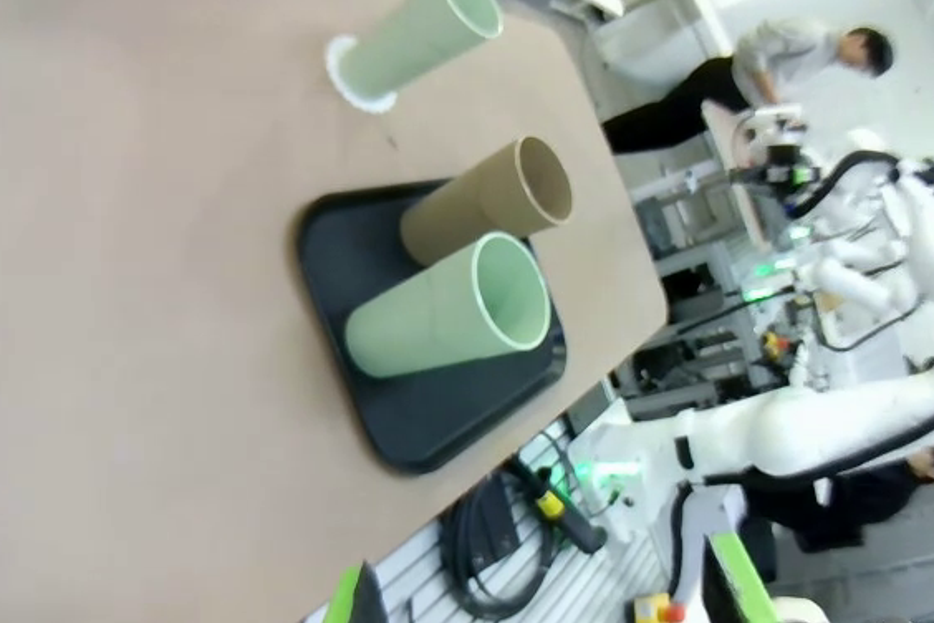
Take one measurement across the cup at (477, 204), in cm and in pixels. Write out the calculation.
Actual size ≈ 17.0 cm
Edges: (401, 232), (566, 172)
Apparent size = √((566 - 401)² + (232 - 172)²) = 176 px
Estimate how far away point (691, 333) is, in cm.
249.6
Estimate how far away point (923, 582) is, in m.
2.800
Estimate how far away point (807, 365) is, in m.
2.395
